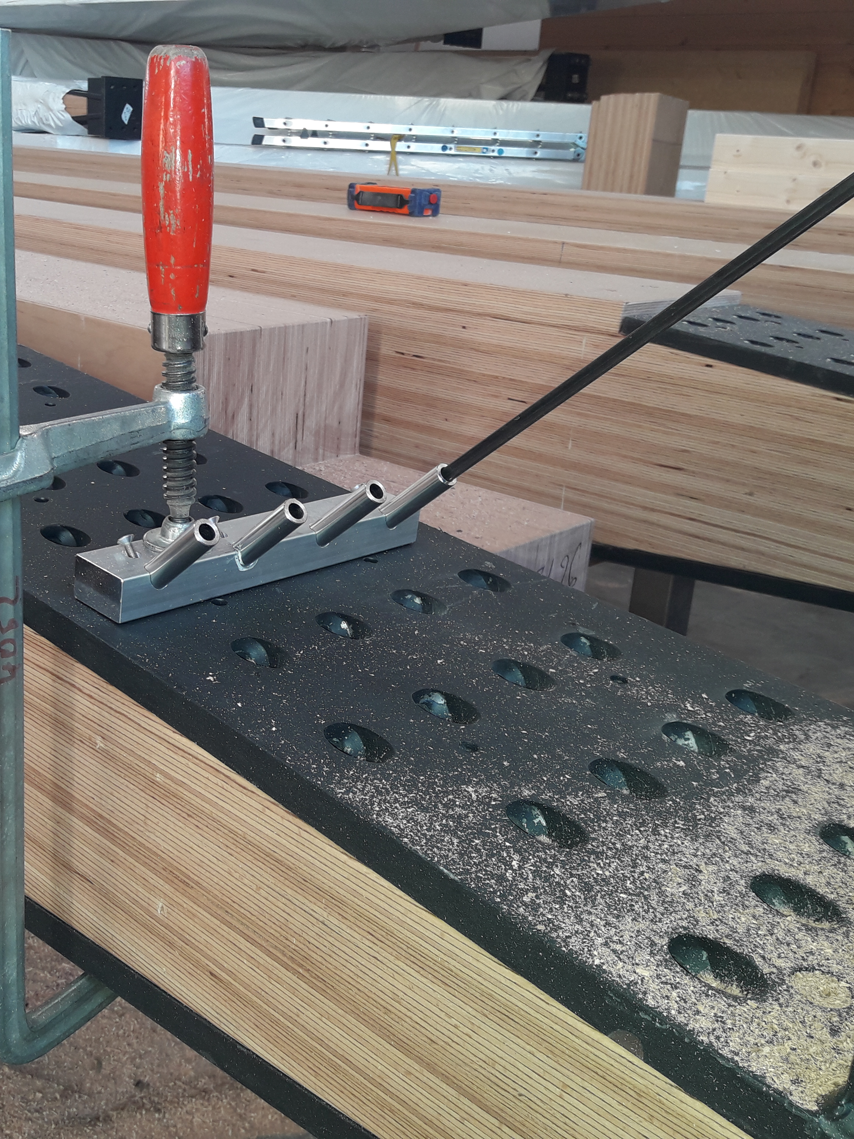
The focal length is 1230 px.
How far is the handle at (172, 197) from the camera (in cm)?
57.3
